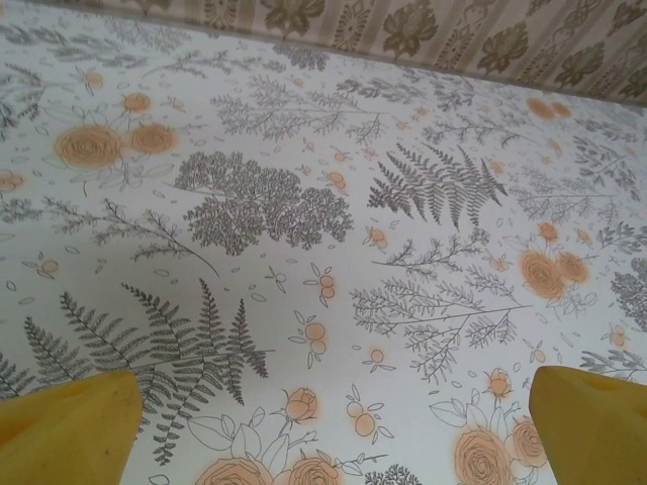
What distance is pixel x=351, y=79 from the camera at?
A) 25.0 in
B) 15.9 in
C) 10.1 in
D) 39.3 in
B
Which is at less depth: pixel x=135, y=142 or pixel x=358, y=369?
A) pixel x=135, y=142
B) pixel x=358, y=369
B
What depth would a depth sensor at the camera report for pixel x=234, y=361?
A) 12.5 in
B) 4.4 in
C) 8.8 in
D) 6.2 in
C
